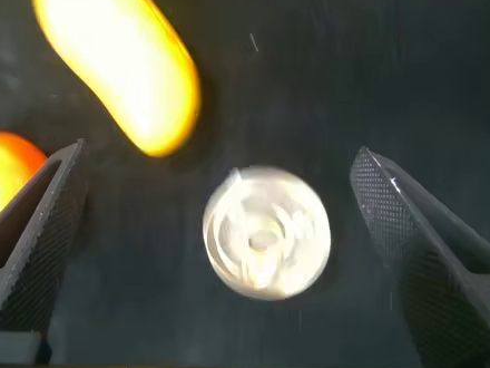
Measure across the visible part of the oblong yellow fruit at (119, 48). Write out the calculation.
Physical span ≈ 5.3 cm
Edges: (82, 78), (161, 15)
Apparent span = √((161 − 82)² + (78 − 15)²) = 101 px
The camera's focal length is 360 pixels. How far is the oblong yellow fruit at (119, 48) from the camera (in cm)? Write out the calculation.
Depth = focal length × physical span ÷ apparent span = 360 × 5.3 ÷ 101 = 18.9 cm
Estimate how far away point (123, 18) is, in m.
0.174
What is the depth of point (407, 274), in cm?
9.2
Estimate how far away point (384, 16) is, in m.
0.199
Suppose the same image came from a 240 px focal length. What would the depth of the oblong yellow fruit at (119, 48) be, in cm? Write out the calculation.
Depth = focal length × physical span ÷ apparent span = 240 × 5.3 ÷ 101 = 12.6 cm
